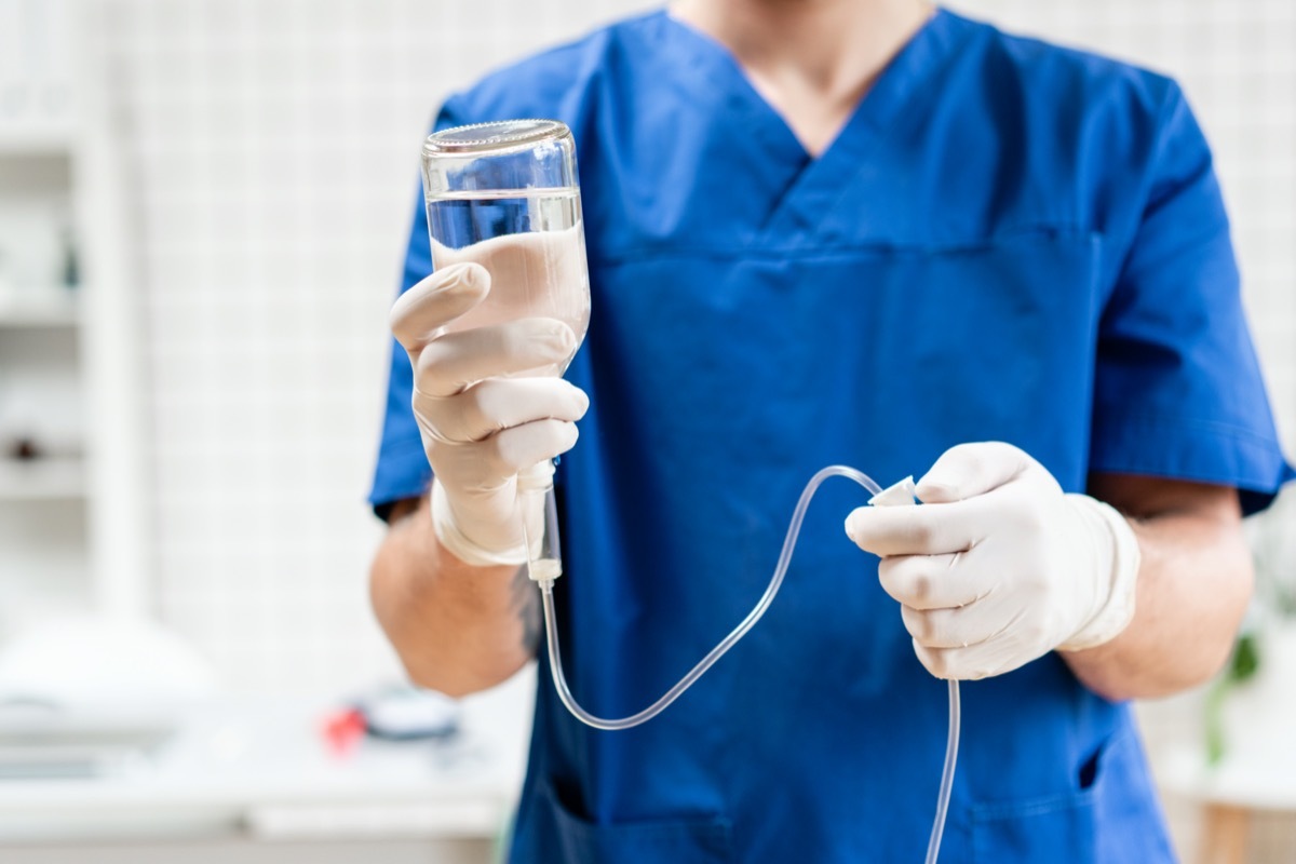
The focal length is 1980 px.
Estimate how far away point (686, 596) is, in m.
1.166
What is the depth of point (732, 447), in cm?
116.4
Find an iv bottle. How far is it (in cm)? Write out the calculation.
Position in the image: (520, 253)
Edge pixels: (497, 124), (555, 576)
Span in pixels = √((555 − 497)² + (576 − 124)²) = 456 px
True span ≈ 21.5 cm
Distance = focal length × true span ÷ span in pixels = 1980 × 21.5 ÷ 456 = 93.4 cm
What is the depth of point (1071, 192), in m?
1.168
